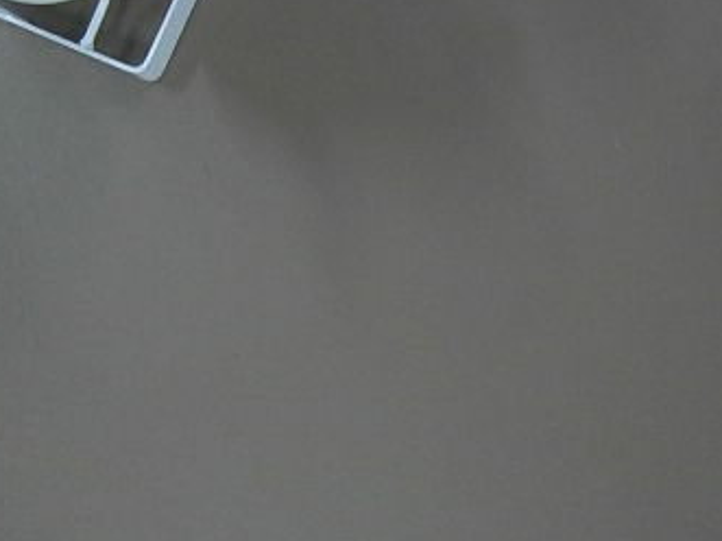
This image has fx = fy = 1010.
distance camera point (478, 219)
14.6 in
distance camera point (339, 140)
15.1 in
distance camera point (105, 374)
15.6 in
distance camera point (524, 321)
14.4 in
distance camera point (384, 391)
14.7 in
